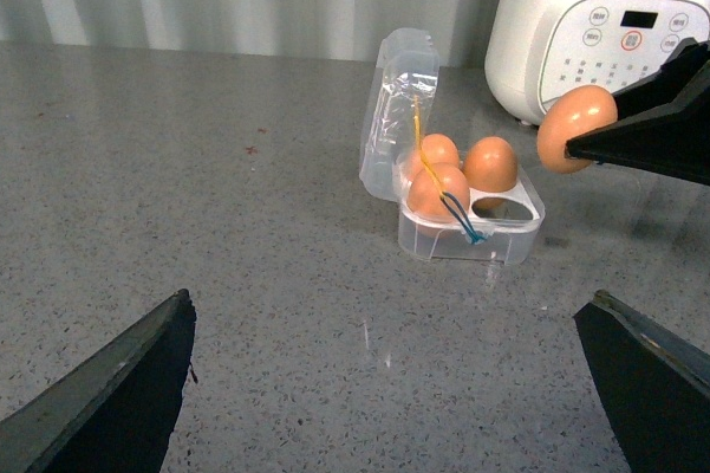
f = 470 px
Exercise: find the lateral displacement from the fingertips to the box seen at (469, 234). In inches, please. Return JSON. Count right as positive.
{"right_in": 2.9}
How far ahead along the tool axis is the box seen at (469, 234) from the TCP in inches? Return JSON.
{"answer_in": 7.1}
